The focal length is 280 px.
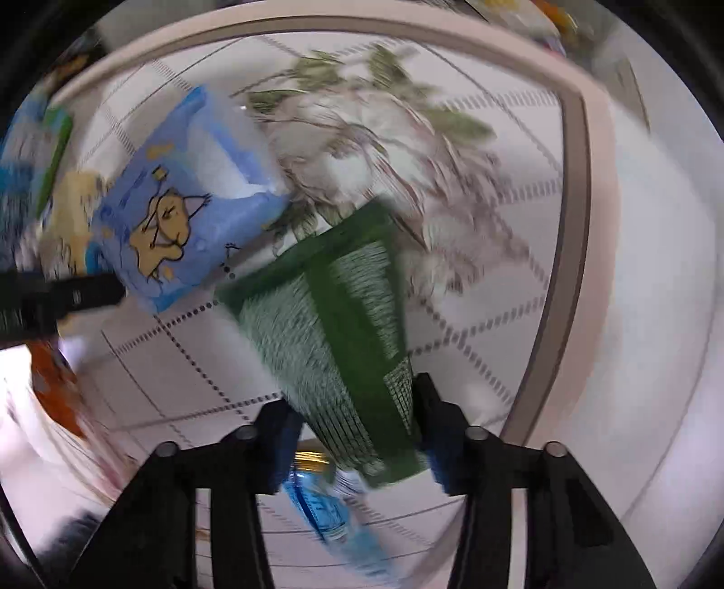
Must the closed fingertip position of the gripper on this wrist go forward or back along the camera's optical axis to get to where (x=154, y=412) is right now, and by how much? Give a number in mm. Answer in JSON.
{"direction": "forward", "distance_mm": 21}

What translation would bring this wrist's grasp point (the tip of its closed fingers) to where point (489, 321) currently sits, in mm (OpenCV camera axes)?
(66, -29, 3)

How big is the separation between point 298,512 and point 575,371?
0.210m

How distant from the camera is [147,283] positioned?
4.43 inches

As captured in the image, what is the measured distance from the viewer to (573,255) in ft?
0.407

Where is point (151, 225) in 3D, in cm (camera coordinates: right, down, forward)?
(-10.1, -3.9, 10.4)

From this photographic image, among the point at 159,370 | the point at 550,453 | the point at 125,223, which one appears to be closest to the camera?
the point at 550,453

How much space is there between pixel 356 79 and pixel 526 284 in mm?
145

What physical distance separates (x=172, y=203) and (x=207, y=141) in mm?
33

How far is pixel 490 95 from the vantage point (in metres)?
0.113

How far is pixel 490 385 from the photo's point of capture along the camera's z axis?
0.137 m

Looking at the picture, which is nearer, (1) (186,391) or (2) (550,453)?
(2) (550,453)

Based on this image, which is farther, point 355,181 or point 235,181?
point 355,181

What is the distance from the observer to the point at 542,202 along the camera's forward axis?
121 millimetres

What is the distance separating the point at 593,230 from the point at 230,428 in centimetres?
25.5

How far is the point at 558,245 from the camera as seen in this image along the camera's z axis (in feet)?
0.407

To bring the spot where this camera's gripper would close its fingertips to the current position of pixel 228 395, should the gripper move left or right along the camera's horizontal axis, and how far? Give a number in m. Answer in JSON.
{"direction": "left", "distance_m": 0.077}

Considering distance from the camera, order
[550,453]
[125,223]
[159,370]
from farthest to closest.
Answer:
1. [159,370]
2. [125,223]
3. [550,453]

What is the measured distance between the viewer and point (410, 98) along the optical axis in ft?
0.383

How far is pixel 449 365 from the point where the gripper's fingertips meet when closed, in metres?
0.046

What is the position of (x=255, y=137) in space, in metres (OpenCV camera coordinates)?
(-0.049, -0.079, 0.107)

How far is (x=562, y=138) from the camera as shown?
113mm

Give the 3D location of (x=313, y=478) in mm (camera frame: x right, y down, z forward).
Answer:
(-26, 98, 137)

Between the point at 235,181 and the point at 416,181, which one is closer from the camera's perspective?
the point at 235,181

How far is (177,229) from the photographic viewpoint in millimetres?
105

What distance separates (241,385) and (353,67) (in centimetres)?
19.2

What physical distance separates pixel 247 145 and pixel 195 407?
153 mm
